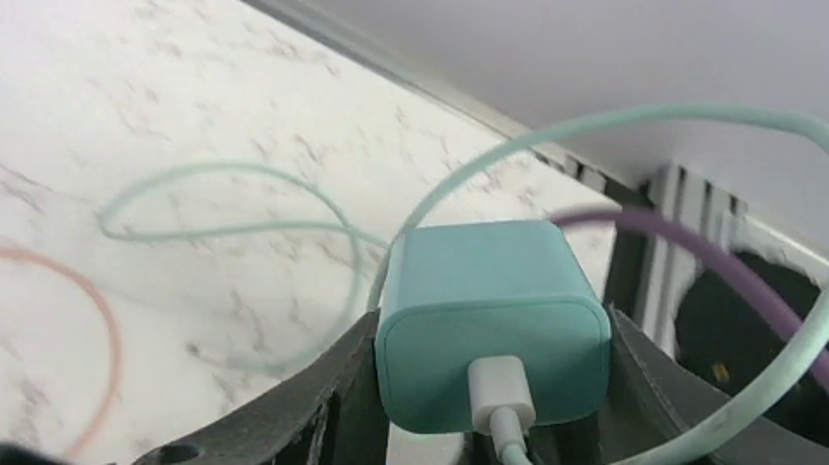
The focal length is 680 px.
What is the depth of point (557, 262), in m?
0.14
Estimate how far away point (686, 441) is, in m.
0.08
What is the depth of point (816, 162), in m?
0.58
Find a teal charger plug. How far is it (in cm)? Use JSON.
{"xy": [473, 291], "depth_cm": 12.3}
